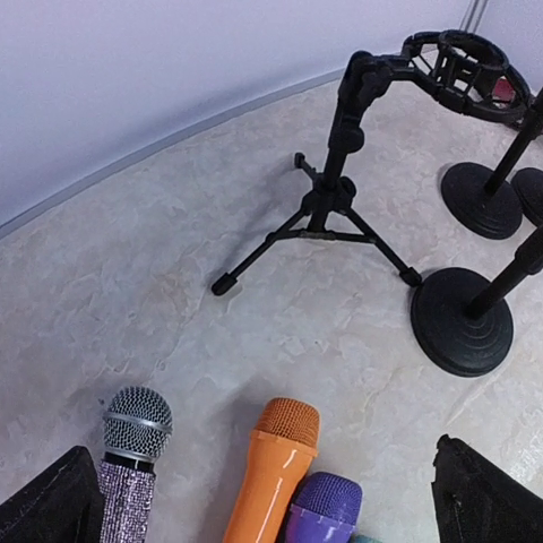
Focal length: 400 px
[INFO] end effector advance needed to reach the stand at <477, 195> (millimetres): 347
[INFO] gripper advance to level with the microphone at <138, 417> (millimetres): 113
[INFO] the stand at <477, 195> L/R of the gripper: right
[INFO] the microphone at <138, 417> horizontal side vs hand: left
